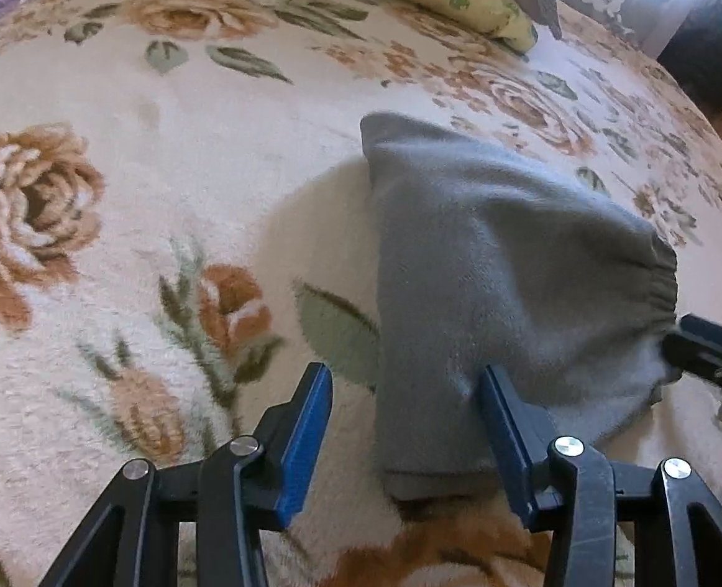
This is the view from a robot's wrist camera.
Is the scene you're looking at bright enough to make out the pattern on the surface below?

Yes, there is enough light to see the pattern clearly, though the picture is a little soft.

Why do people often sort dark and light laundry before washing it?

They do it so dye from dark clothes doesn't stain the lighter ones.

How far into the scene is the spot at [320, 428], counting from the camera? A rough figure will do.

11 cm

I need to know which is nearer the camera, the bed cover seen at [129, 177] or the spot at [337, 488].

the spot at [337, 488]

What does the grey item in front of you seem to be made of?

It seems to be made of soft, slightly fuzzy fabric.

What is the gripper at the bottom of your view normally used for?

Grasping and holding objects

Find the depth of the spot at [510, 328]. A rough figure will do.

12 cm

